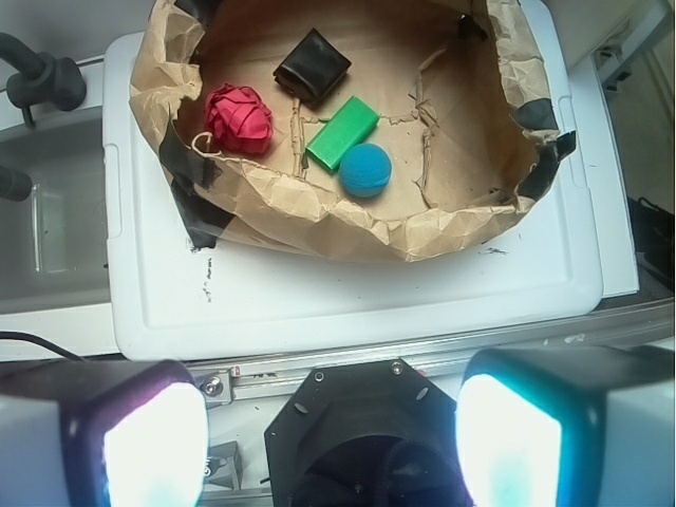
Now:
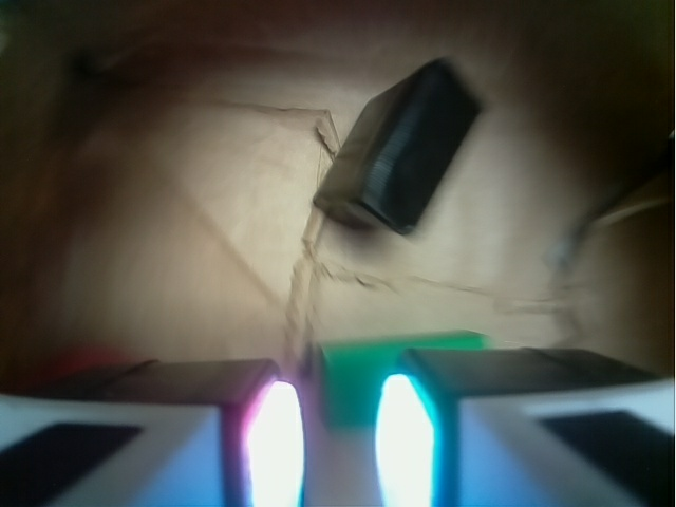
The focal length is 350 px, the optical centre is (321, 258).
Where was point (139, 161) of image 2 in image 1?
[209, 92]
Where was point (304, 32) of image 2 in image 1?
[268, 23]
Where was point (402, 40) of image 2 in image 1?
[311, 15]
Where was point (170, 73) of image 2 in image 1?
[215, 53]
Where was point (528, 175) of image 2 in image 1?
[383, 60]
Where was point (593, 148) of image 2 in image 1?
[415, 40]
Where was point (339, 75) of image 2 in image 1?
[287, 37]
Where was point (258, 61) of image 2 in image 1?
[251, 40]
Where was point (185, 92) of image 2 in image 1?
[223, 60]
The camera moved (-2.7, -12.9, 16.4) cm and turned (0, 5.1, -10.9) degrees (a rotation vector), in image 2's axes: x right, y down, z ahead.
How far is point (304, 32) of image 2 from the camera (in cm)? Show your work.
In image 1: (268, 23)
Lens distortion: too large to triangulate
Estimated depth ≈ 13.1 cm
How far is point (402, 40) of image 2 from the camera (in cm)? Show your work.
In image 1: (311, 15)
Lens distortion: too large to triangulate
Estimated depth ≈ 13.2 cm
